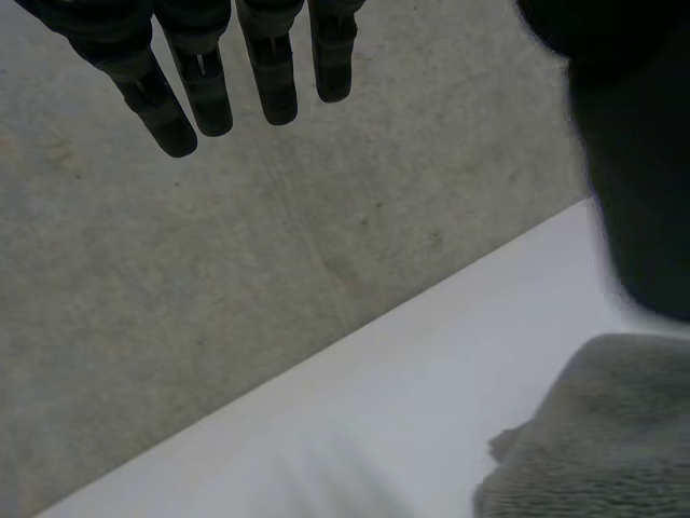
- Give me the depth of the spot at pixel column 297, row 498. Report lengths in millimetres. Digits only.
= 347
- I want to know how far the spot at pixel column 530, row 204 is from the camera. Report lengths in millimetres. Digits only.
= 808
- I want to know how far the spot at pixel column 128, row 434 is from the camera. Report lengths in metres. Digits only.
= 0.58
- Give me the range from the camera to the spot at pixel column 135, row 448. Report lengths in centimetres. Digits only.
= 59
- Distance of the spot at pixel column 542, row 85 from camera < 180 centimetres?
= Yes.
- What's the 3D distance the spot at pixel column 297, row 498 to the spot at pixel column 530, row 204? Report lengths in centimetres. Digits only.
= 68
